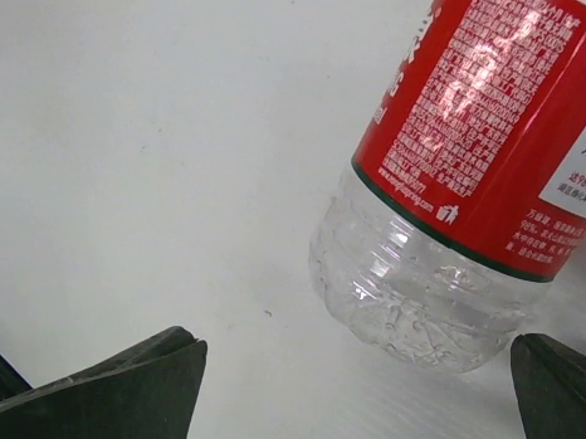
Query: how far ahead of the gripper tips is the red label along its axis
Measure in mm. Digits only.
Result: 17
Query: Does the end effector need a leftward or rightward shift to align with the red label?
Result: right
